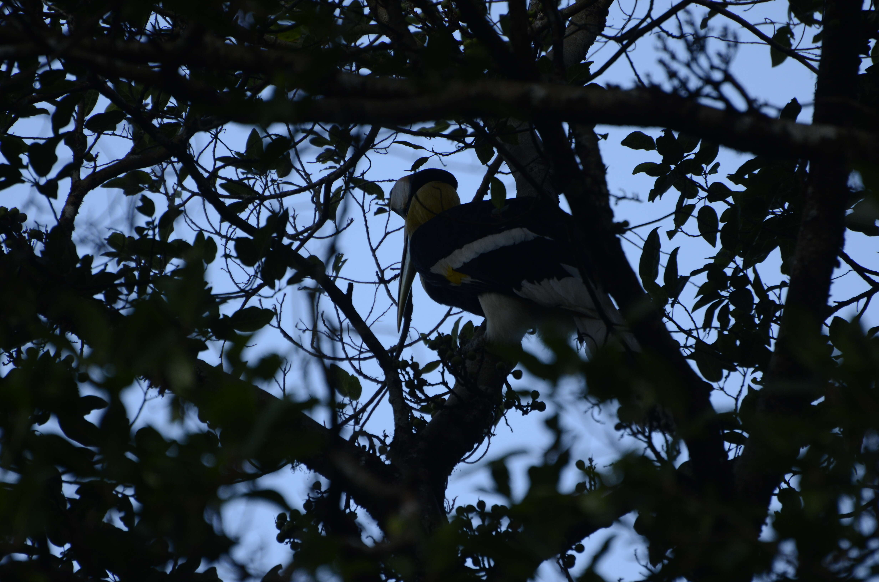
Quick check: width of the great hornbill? Roughly 1.0 ft
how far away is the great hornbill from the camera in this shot Roughly 7.1 ft
